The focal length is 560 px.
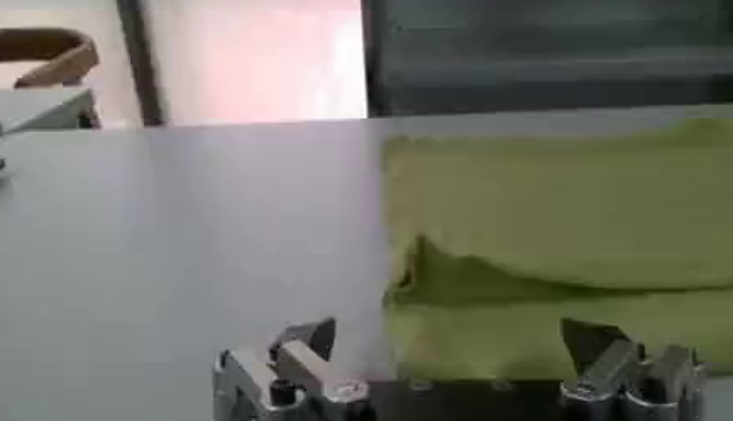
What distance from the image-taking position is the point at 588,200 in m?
0.367

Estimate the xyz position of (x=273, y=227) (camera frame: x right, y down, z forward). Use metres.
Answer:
(-0.058, 0.011, 0.364)

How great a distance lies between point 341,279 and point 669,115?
0.404 metres

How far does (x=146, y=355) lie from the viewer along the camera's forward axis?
25.8 cm

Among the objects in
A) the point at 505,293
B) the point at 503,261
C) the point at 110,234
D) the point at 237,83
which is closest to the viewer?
the point at 505,293

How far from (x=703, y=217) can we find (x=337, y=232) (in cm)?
23.1

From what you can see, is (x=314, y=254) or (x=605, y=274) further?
(x=314, y=254)

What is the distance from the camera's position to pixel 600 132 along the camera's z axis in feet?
1.617

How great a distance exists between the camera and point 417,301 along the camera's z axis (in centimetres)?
27.4

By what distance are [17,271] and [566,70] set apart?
3.225 feet

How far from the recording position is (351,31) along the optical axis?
63.28 inches

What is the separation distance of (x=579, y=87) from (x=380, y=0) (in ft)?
1.829

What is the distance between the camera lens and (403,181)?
0.411 metres

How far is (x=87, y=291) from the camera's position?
0.309m

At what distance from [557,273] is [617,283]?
30 millimetres

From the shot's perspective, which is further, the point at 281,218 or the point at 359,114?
the point at 359,114

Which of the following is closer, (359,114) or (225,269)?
(225,269)

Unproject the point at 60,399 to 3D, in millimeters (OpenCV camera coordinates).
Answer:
(-122, 76, 238)

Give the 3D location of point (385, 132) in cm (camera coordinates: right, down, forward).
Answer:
(1.9, -7.3, 52.1)

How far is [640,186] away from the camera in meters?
0.381

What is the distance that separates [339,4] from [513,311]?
1.468 metres

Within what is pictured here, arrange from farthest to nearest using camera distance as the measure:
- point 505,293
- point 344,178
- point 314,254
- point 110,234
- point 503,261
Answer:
point 344,178, point 110,234, point 314,254, point 503,261, point 505,293

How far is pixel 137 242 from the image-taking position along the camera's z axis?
357 millimetres
